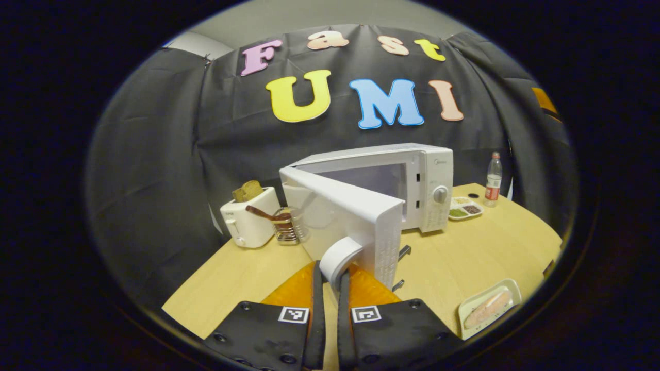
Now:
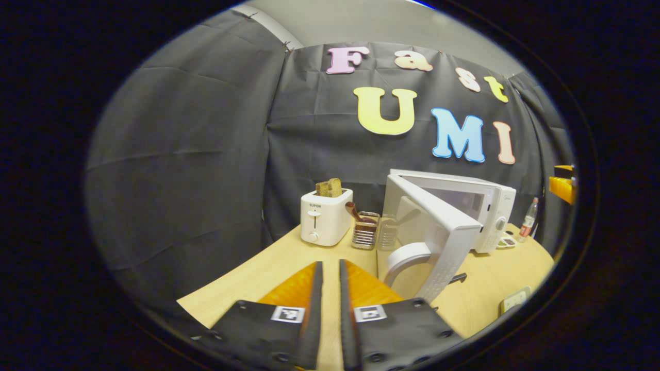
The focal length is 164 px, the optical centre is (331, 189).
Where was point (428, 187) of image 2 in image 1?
[323, 174]
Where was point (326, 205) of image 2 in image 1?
[237, 211]
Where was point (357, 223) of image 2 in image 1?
[273, 222]
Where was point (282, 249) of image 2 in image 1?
[222, 256]
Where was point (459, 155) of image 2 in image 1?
[391, 122]
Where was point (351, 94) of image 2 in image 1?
[264, 90]
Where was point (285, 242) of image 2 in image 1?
[224, 250]
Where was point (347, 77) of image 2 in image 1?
[261, 74]
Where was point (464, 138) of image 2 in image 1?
[394, 104]
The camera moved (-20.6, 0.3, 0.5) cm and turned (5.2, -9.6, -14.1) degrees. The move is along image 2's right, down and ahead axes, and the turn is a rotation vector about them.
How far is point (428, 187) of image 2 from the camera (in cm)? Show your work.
In image 1: (323, 174)
Lens distortion: too large to triangulate
Depth ≈ 38.3 cm
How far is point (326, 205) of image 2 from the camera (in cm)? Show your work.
In image 1: (237, 211)
Lens distortion: too large to triangulate
Depth ≈ 46.8 cm
